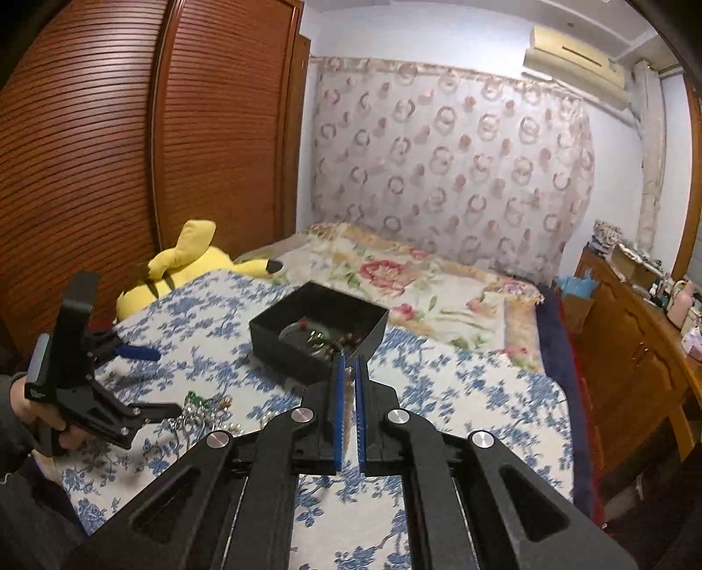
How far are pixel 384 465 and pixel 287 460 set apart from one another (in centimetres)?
2.7

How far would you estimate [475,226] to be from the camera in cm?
186.9

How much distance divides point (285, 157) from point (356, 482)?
1.439 m

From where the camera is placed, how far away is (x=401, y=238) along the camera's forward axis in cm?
217.0

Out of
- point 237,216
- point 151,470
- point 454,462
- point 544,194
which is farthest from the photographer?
point 544,194

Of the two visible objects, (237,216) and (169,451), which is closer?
(169,451)

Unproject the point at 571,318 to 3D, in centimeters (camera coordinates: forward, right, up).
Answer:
(131.4, 144.6, -14.7)

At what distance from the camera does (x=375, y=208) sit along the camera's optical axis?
2146 mm

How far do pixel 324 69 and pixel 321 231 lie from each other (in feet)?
5.281

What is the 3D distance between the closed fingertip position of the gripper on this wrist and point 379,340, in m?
0.236

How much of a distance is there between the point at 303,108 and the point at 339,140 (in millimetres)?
458

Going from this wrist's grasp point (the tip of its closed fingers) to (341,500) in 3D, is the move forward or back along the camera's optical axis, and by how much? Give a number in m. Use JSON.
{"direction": "forward", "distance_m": 0.058}

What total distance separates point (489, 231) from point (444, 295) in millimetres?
1112

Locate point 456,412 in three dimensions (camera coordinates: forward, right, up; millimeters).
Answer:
(277, 125, -136)

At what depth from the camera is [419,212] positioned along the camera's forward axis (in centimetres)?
201.6

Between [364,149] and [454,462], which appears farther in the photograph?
[364,149]

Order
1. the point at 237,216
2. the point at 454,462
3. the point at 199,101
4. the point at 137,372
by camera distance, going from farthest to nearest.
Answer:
1. the point at 237,216
2. the point at 199,101
3. the point at 137,372
4. the point at 454,462

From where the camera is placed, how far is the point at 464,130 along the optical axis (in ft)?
5.193

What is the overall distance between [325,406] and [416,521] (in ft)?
0.173

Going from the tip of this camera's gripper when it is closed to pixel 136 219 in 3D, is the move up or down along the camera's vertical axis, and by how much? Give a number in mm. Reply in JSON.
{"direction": "up", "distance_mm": 304}

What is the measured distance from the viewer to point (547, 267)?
5.528 ft

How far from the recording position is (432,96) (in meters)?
1.546

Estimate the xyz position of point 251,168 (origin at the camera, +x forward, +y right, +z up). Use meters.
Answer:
(1.103, -0.459, 0.594)

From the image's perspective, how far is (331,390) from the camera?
94 millimetres

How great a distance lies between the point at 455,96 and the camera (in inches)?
58.16

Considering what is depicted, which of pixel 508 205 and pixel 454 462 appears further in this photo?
pixel 508 205

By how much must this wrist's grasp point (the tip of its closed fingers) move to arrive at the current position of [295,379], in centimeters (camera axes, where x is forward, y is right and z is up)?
(17.6, -6.4, -6.2)
